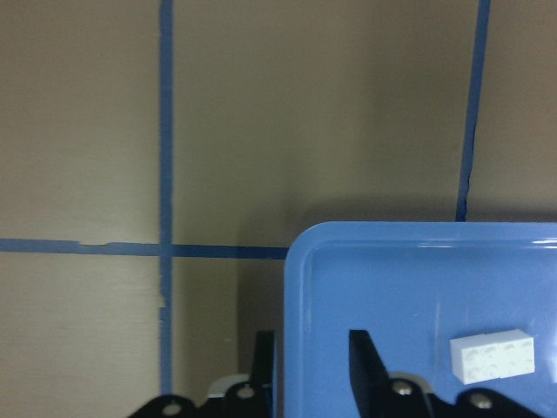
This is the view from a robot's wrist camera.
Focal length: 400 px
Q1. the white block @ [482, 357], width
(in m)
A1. 0.036 m.

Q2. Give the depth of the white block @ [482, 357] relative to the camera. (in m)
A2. 0.334 m.

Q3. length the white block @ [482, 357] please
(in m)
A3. 0.069 m.

